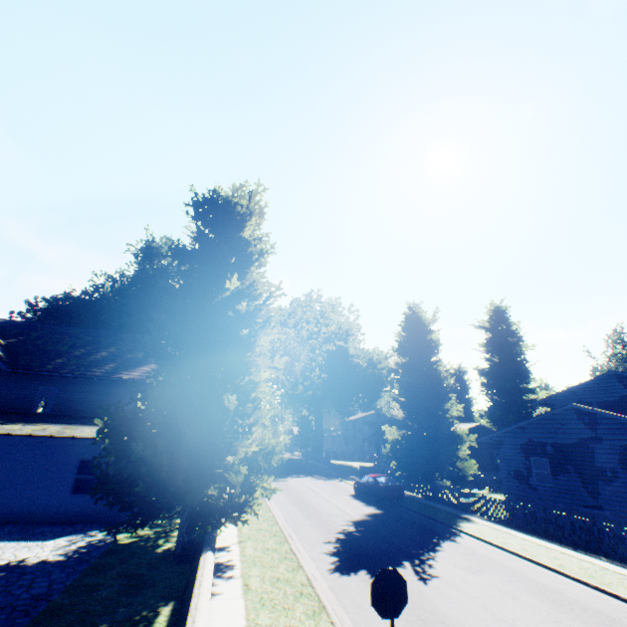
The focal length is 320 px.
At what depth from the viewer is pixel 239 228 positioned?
49.4ft

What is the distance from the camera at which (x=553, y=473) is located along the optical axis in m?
19.5

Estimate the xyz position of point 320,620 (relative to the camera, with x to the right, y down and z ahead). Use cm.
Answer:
(17, 702, 730)

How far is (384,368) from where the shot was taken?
172 ft

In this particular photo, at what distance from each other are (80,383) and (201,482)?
48.6 feet

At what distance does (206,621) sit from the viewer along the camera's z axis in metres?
5.80

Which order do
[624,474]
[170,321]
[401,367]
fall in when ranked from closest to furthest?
[170,321] < [624,474] < [401,367]

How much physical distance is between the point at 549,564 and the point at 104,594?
14.4 meters

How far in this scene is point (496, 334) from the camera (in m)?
47.5

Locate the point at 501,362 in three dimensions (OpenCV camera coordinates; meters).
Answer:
(27.01, 7.09, 45.78)

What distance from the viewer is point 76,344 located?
23406 mm

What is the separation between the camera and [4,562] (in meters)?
9.67

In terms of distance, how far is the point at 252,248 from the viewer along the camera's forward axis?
1426 centimetres

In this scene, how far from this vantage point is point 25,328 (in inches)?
950

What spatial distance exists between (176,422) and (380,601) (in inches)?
393

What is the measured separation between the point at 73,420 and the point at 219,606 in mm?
15647

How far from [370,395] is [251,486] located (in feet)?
166

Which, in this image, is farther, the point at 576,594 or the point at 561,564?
the point at 561,564

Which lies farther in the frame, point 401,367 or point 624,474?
point 401,367

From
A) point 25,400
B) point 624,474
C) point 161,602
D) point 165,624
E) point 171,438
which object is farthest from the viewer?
point 25,400

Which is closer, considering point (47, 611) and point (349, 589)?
point (47, 611)

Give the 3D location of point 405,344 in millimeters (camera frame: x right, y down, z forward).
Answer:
(8050, 2741, 27827)

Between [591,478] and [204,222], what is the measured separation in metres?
25.2
